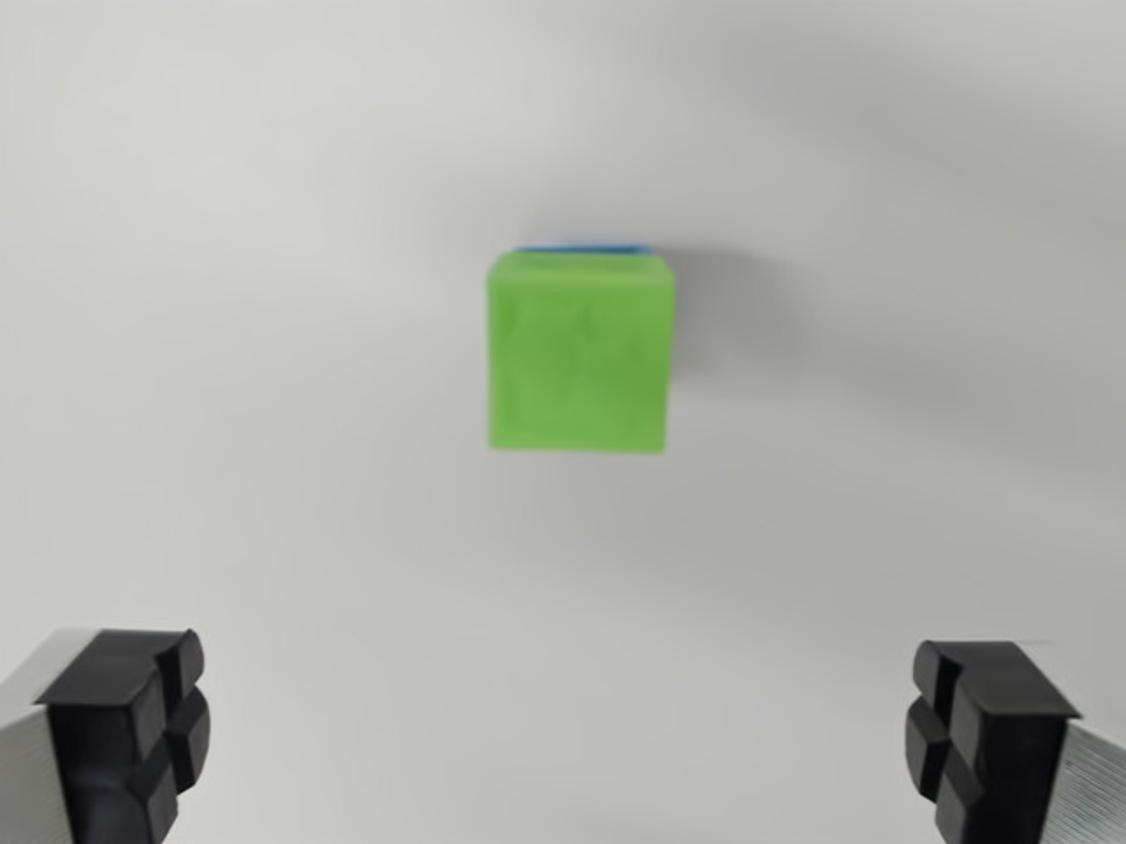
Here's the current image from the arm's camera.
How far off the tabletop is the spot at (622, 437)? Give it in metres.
0.107m
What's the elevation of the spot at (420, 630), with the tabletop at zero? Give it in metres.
0.000m
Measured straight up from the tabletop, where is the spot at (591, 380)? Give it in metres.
0.106m
